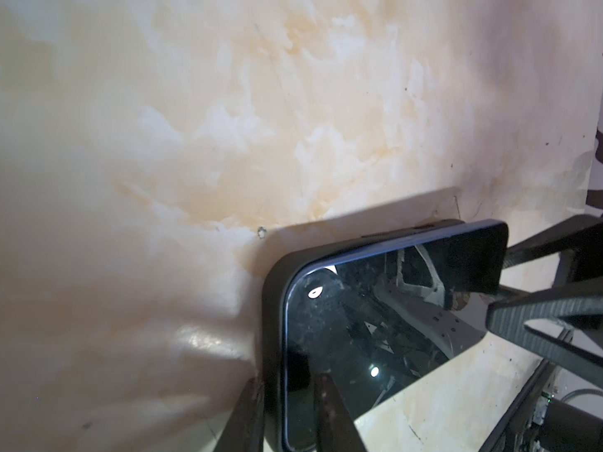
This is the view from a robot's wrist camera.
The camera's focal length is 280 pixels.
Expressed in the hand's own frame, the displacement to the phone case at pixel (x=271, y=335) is 0.5 cm to the left, 2.0 cm up and 0.6 cm forward.
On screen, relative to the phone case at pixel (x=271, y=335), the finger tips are lower.
